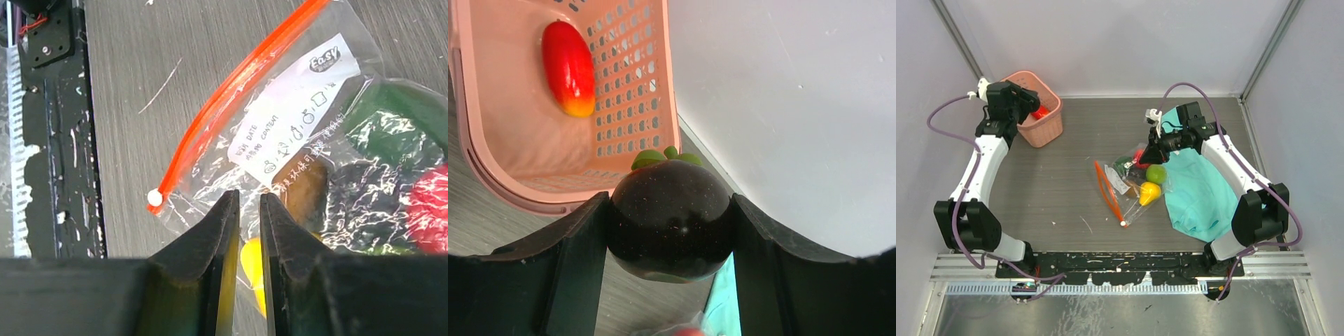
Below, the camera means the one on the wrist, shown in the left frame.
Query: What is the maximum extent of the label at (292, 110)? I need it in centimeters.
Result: Taking its longest dimension, the label at (292, 110) measures about 13 cm.
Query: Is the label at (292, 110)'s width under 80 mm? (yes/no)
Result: Yes
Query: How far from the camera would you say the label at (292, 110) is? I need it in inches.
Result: Along the camera's viewing axis, the label at (292, 110) is 12 in out.
